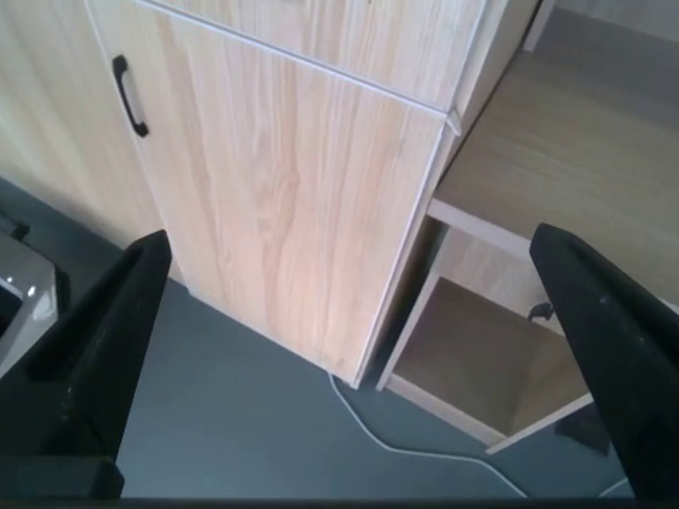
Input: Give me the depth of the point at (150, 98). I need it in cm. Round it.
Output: 58
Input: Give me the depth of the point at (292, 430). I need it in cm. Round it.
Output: 101
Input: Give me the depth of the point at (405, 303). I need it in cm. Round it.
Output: 80
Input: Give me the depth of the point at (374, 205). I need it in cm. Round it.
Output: 54
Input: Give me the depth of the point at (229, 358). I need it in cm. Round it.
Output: 109
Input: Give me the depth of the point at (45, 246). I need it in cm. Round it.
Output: 120
